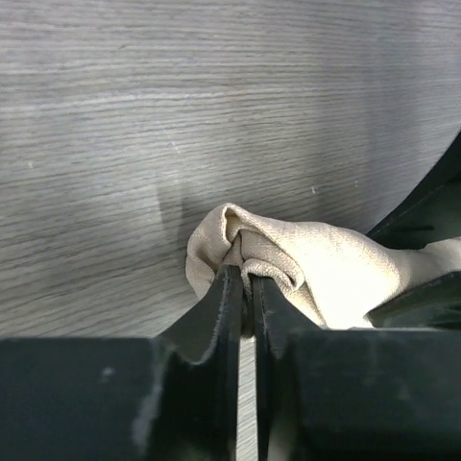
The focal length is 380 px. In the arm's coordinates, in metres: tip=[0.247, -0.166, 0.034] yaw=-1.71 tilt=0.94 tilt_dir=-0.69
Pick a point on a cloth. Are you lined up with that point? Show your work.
Cloth: pixel (331, 271)
Spot straight below the gripper: (214, 268)
Offset right in the picture ≈ 0.031 m
Offset up in the picture ≈ 0.002 m
Picture right, in the arm's axes = (cos(yaw), sin(yaw)) = (cos(-1.71), sin(-1.71)) = (-0.139, -0.990)
Picture up, in the arm's axes = (-sin(yaw), cos(yaw)) = (0.990, -0.139)
Move = offset right × picture right + offset up × picture up = 0.031 × (-0.139, -0.990) + 0.002 × (0.990, -0.139) = (-0.002, -0.031) m
New position = tip + move = (0.247, -0.166) + (-0.002, -0.031) = (0.245, -0.197) m
Distance to move = √((-0.002)² + (-0.031)²) = 0.031 m
Lined up (within 0.02 m)? 0.031 ≥ 0.02, so no
